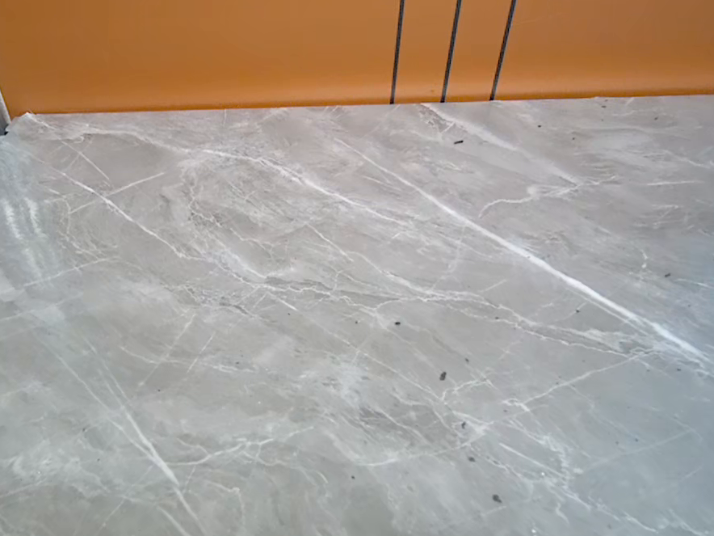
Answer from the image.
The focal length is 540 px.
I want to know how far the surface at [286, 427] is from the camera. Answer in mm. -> 209 mm
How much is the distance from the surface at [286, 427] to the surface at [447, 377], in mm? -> 70 mm
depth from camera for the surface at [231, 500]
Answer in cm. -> 18.5 cm
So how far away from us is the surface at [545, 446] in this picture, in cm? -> 21.3 cm
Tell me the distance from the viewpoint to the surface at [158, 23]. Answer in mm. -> 399 mm
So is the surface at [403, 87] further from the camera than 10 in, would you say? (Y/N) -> Y
